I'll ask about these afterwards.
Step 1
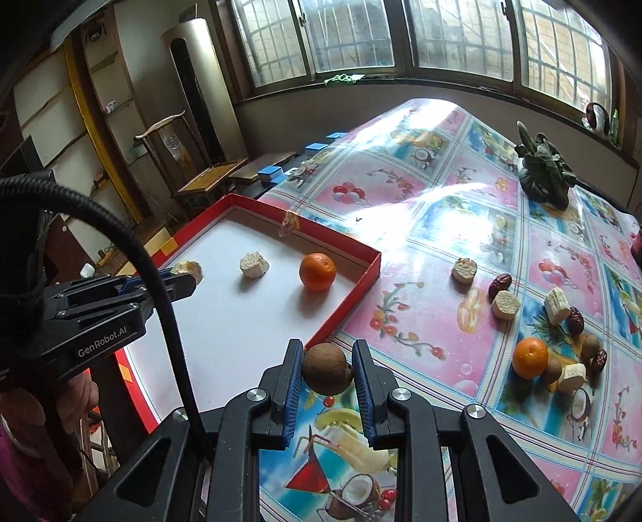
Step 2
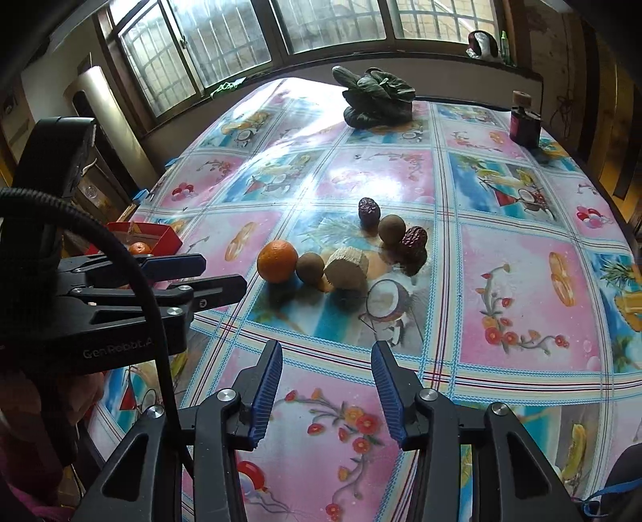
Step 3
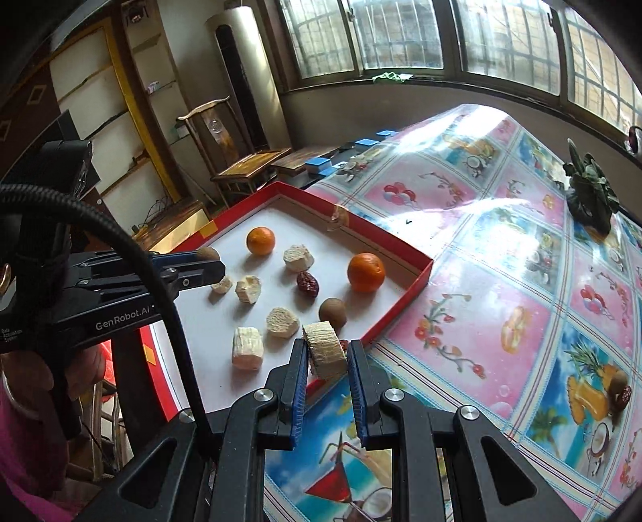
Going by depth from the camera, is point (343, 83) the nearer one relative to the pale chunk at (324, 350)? No
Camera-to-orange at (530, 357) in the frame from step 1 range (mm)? 133 mm
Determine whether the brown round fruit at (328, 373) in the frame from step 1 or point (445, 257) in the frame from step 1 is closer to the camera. The brown round fruit at (328, 373) in the frame from step 1
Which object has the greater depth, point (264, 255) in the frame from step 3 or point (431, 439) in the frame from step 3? Point (264, 255) in the frame from step 3
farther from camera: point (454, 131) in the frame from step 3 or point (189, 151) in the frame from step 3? Point (189, 151) in the frame from step 3
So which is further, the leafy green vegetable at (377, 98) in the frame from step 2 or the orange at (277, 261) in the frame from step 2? The leafy green vegetable
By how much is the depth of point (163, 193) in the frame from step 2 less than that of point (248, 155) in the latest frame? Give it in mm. 1210 mm
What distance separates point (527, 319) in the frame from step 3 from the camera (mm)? 171 mm
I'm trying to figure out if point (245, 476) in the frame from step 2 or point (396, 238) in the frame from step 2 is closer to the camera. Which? Point (245, 476) in the frame from step 2
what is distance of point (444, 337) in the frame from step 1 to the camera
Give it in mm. 189 mm
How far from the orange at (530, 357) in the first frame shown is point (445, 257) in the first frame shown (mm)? 141 mm
